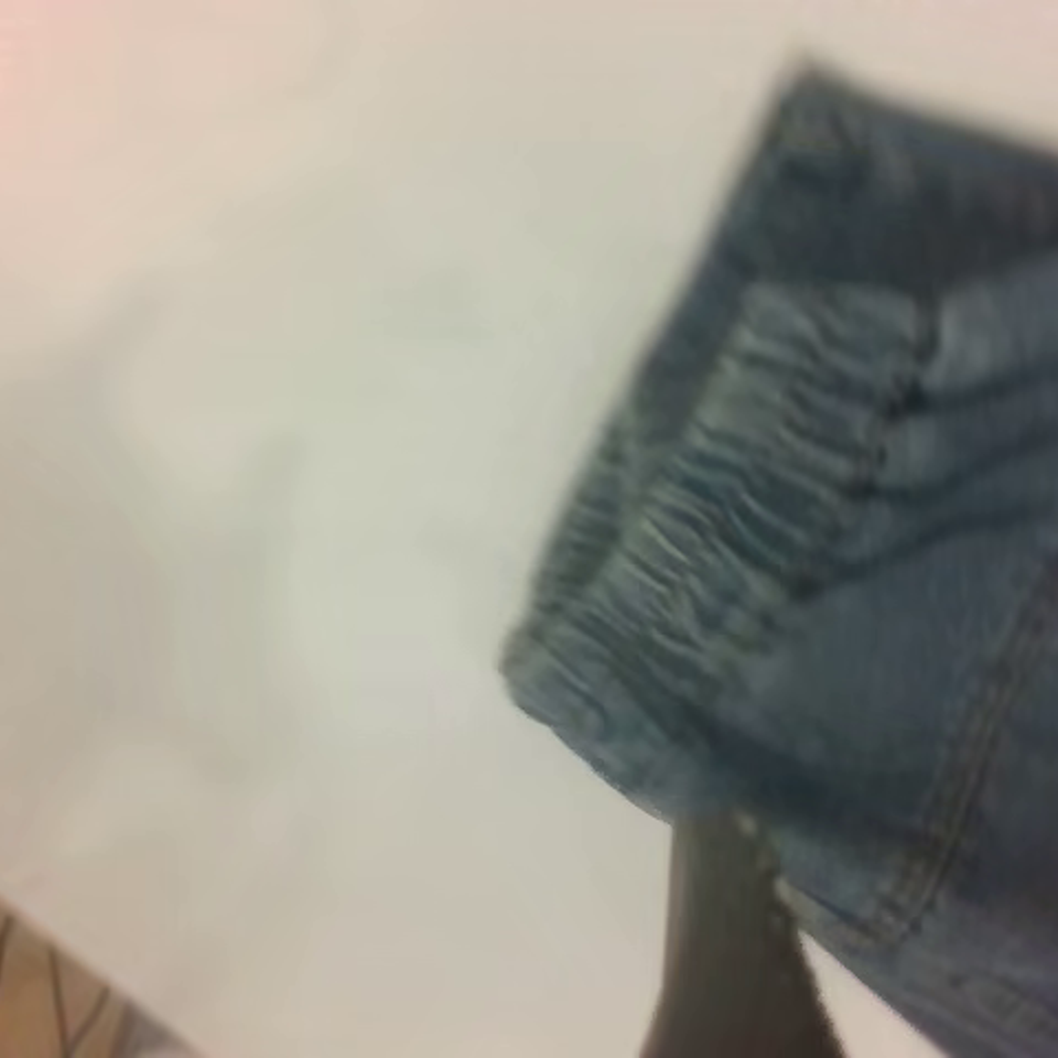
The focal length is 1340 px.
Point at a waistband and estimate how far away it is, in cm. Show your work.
Location: (741, 554)
Edge pixels: (565, 736), (1004, 143)
Size in pixels = sqrt((1004 - 565)^2 + (736 - 143)^2) = 738 px
Physical size: about 20.2 cm
Depth = focal length * physical size / size in pixels = 1340 * 20.2 / 738 = 36.7 cm
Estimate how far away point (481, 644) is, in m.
0.41
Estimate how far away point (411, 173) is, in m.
0.40
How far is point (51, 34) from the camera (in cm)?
42.9
